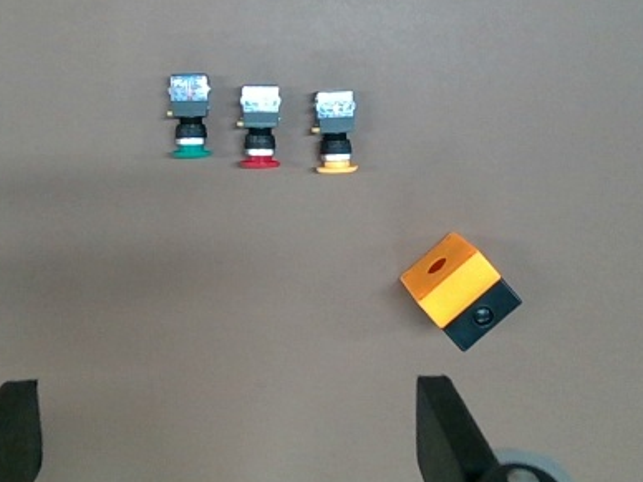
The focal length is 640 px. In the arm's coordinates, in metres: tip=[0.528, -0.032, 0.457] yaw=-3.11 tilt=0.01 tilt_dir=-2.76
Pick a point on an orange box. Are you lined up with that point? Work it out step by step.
Orange box: pixel (461, 287)
Going straight down, the gripper lands at: (250, 167)
Error right in the image ≈ 0.187 m
Error up in the image ≈ -0.105 m
Image right, in the arm's axes = (cos(yaw), sin(yaw)) = (cos(-3.11), sin(-3.11)) = (-1.000, -0.032)
Image up, in the arm's axes = (-sin(yaw), cos(yaw)) = (0.032, -1.000)
Move = error right × image right + error up × image up = 0.187 × (-1.000, -0.032) + (-0.105) × (0.032, -1.000) = (-0.190, 0.099) m
Target = tip + move = (0.528, -0.032) + (-0.190, 0.099) = (0.338, 0.067) m
Distance to move = √((-0.190)² + 0.099²) = 0.214 m
Lined up (within 0.02 m)? 0.214 ≥ 0.02, so no
